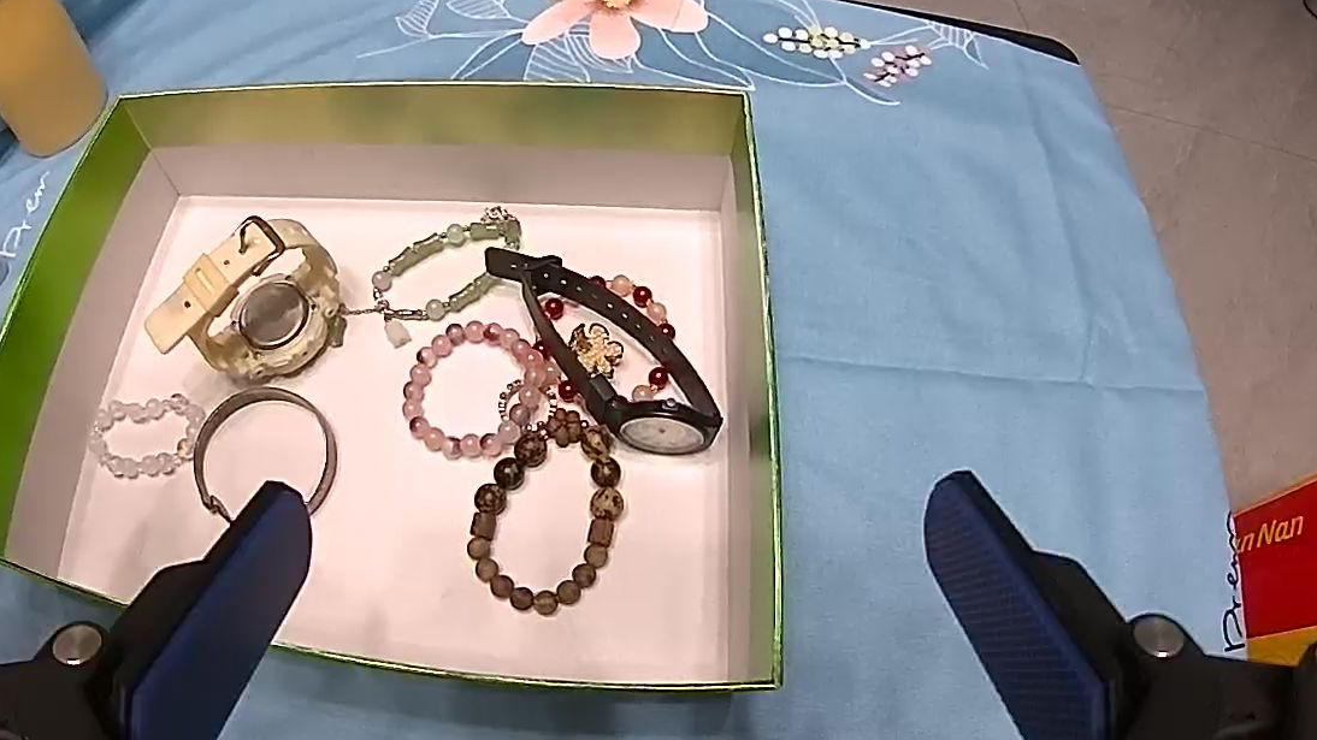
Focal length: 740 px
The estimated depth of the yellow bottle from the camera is 31.7 cm.
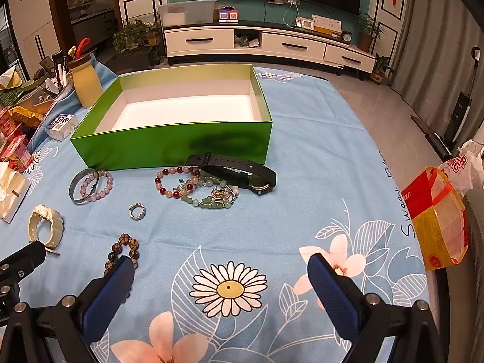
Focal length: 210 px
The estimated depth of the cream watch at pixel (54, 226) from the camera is 20.4 cm.
